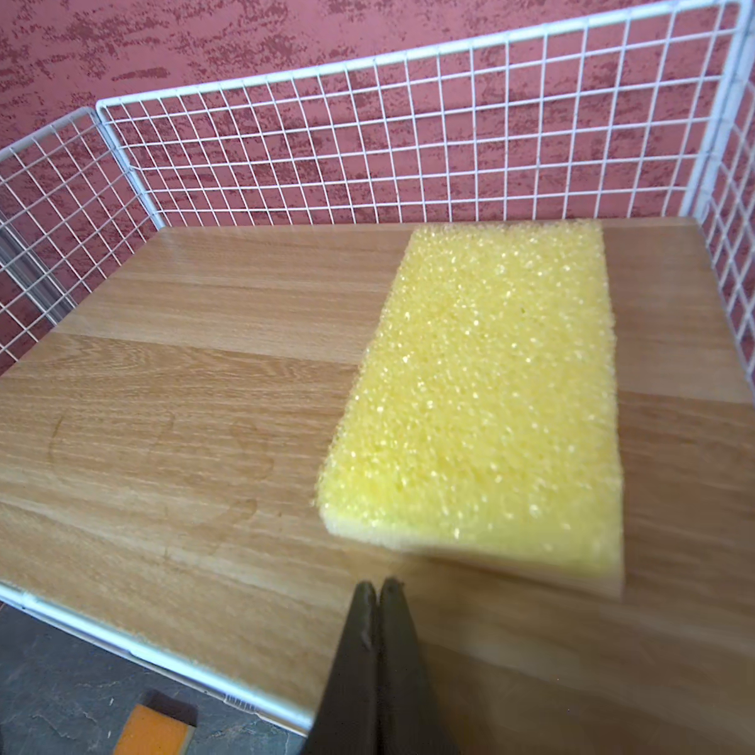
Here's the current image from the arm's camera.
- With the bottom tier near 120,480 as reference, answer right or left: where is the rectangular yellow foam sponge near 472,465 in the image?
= right
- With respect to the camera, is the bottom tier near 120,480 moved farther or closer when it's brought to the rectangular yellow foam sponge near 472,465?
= closer
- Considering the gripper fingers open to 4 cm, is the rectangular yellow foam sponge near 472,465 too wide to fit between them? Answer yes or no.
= Yes
